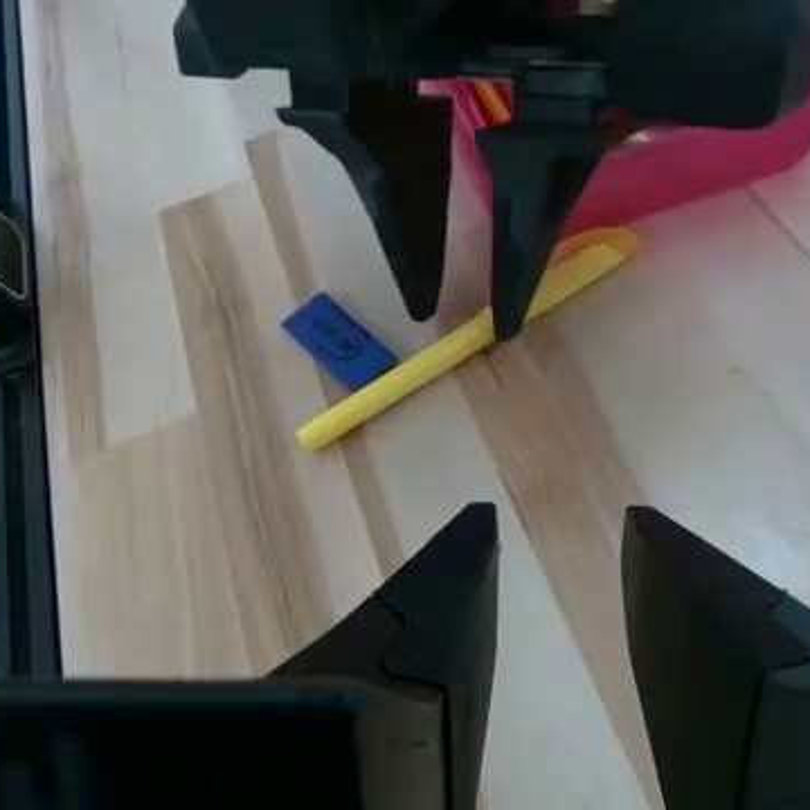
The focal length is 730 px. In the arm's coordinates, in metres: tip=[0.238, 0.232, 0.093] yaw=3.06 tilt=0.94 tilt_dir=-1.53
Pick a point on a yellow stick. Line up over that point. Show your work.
Yellow stick: pixel (410, 383)
Going straight down, the gripper lands at: (588, 682)
Error right in the picture: about -0.053 m
Error up in the picture: about 0.096 m
Picture right, in the arm's axes = (cos(yaw), sin(yaw)) = (cos(3.06), sin(3.06)) = (-0.997, 0.082)
Picture up, in the arm's axes = (-sin(yaw), cos(yaw)) = (-0.082, -0.997)
Move = error right * picture right + error up * picture up = -0.053 * (-0.997, 0.082) + 0.096 * (-0.082, -0.997) = (0.045, -0.100) m
Target = tip + move = (0.238, 0.232) + (0.045, -0.100) = (0.283, 0.132) m
Distance to move = sqrt(0.045^2 + (-0.100)^2) = 0.110 m
Already lined up (within 0.02 m)? 0.110 >= 0.02, so no
